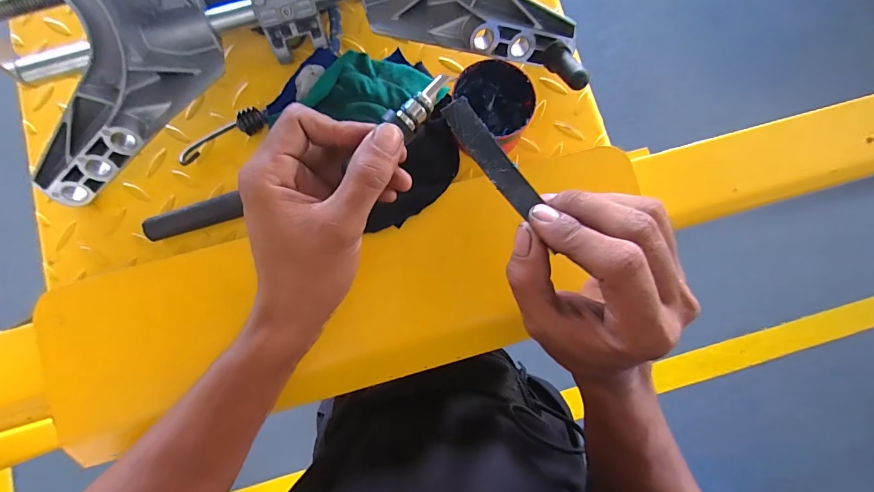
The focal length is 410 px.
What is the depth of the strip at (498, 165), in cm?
22.1
